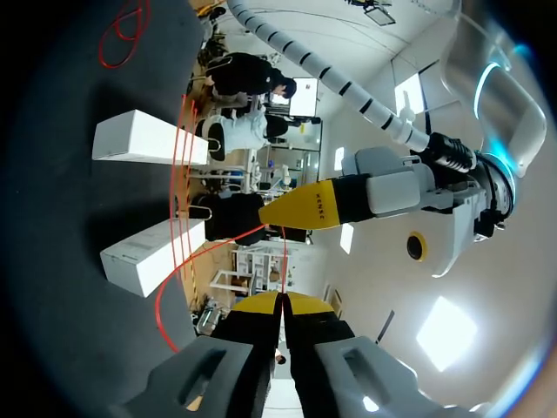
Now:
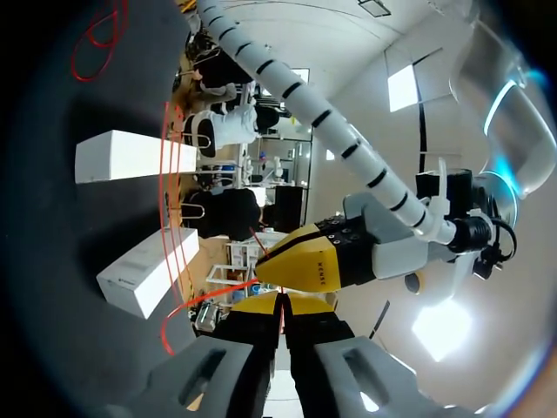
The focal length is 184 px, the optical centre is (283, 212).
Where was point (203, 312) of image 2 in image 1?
[205, 316]
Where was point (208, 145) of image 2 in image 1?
[218, 149]
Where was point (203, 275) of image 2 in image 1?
[207, 279]
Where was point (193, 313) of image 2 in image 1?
[195, 316]
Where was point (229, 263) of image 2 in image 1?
[234, 269]
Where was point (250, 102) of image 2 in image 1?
[260, 109]
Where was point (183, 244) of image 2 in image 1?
[190, 231]
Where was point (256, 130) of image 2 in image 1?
[265, 136]
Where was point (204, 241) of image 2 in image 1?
[210, 245]
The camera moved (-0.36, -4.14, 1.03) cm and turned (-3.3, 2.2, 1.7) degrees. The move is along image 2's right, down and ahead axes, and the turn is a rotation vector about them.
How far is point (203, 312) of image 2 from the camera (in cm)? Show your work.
Same point in image 1: (205, 316)
Lens distortion: too large to triangulate
Estimated depth ≈ 223.7 cm
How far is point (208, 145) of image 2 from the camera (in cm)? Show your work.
Same point in image 1: (218, 149)
Lens distortion: too large to triangulate
Estimated depth ≈ 117.3 cm
